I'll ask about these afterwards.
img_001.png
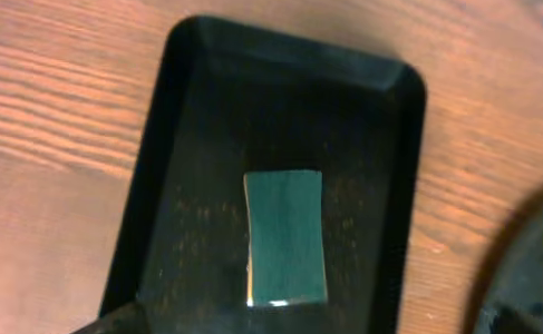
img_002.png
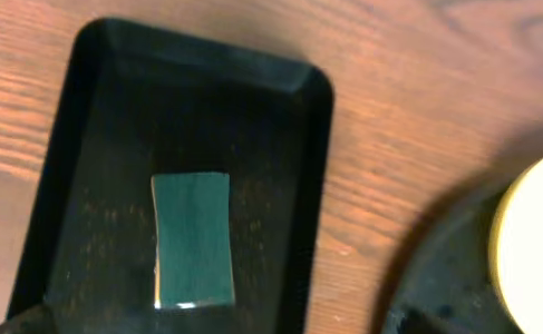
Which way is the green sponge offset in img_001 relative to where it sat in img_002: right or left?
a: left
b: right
b
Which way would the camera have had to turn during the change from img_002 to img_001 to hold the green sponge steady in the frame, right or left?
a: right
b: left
a
